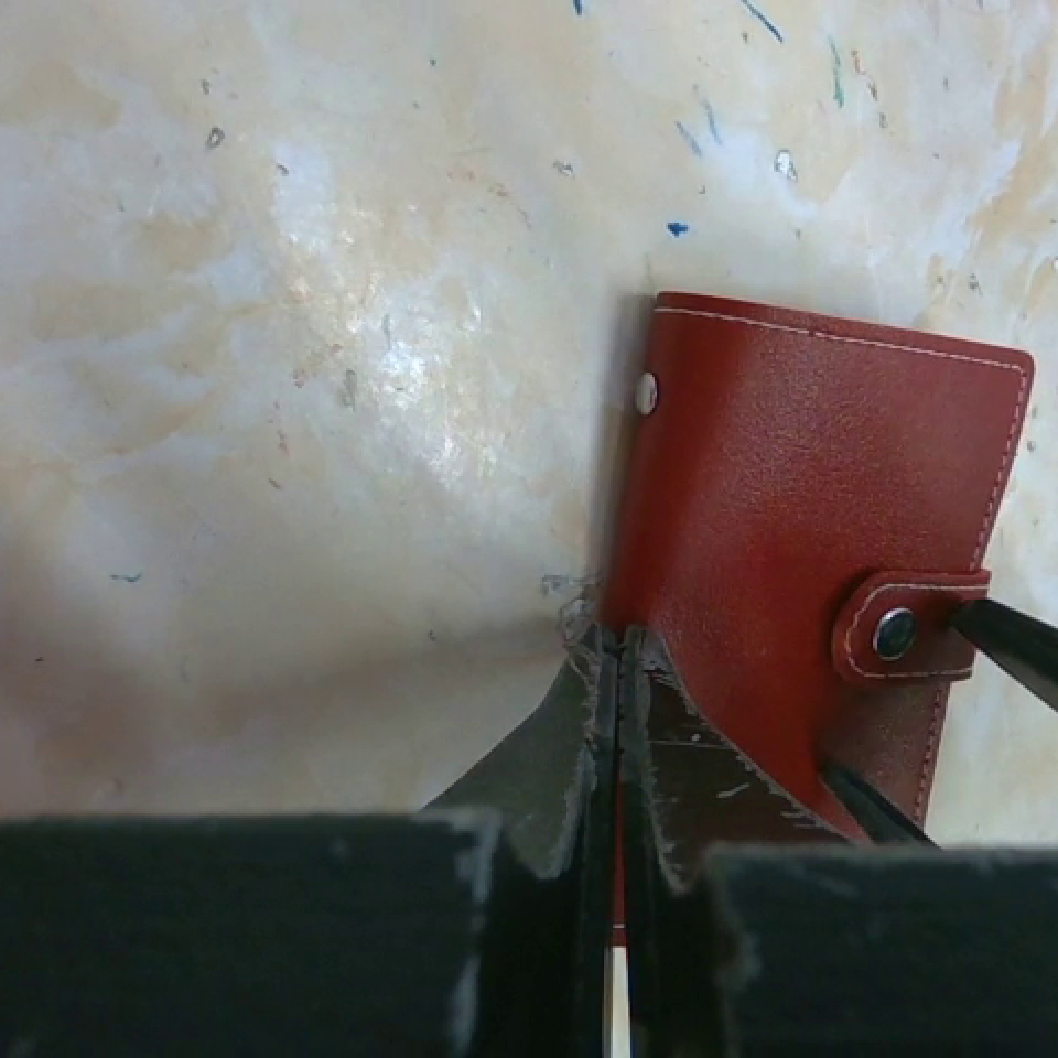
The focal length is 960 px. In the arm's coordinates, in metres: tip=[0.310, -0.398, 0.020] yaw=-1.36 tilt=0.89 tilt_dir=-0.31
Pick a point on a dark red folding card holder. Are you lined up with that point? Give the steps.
Dark red folding card holder: at (827, 430)
Going straight down, the gripper lands at: (593, 641)
Gap right in the image ≈ 0.034 m
Gap up in the image ≈ 0.034 m
Image right, in the arm's axes = (cos(yaw), sin(yaw)) = (cos(-1.36), sin(-1.36)) = (0.209, -0.978)
Image up, in the arm's axes = (-sin(yaw), cos(yaw)) = (0.978, 0.209)
Move = gap right * image right + gap up * image up = 0.034 * (0.209, -0.978) + 0.034 * (0.978, 0.209) = (0.040, -0.026) m
New position = tip + move = (0.310, -0.398) + (0.040, -0.026) = (0.350, -0.424) m
Length of the move = sqrt(0.040^2 + (-0.026)^2) = 0.048 m
Lined up (within 0.02 m)? 0.048 >= 0.02, so no
